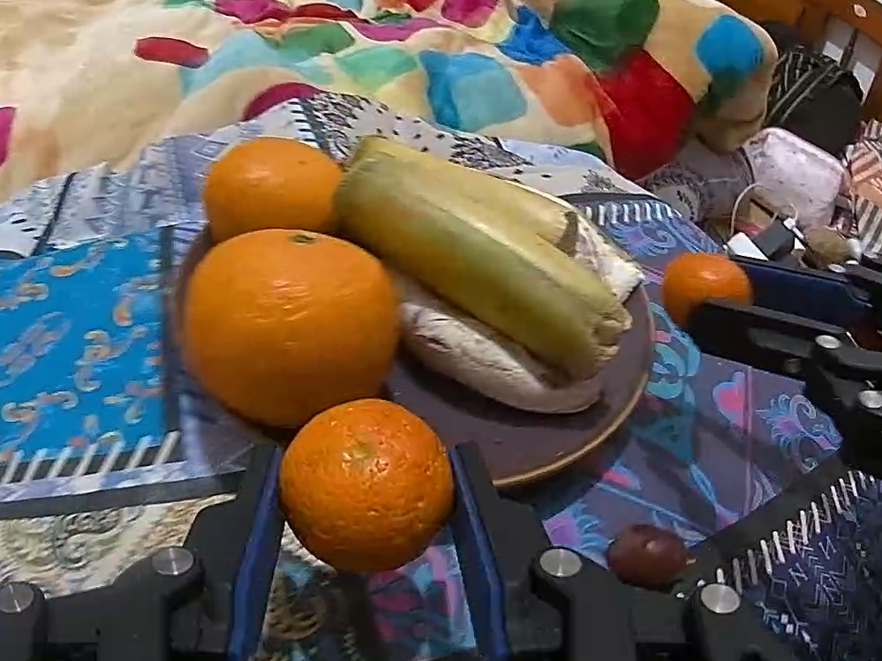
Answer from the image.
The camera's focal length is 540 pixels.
* **gripper opening for the small orange @ (365, 476):** 3.4 cm
* **the brown plate z-depth:** 16.5 cm
* **point-to-point distance the colourful blanket @ (11, 89)–the brown plate @ (526, 447):** 55.1 cm
* **camera depth of the small orange @ (365, 476):** 9.9 cm
